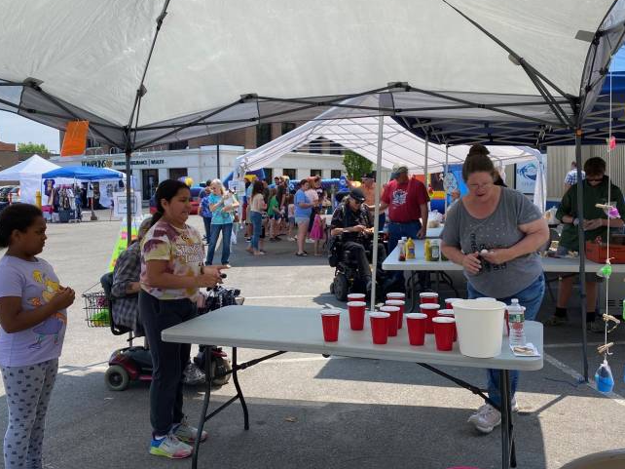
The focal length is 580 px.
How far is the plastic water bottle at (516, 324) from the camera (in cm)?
293.9
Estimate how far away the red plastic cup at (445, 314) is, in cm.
309.2
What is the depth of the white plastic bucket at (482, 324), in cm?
277.5
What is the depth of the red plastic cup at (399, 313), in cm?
342.6
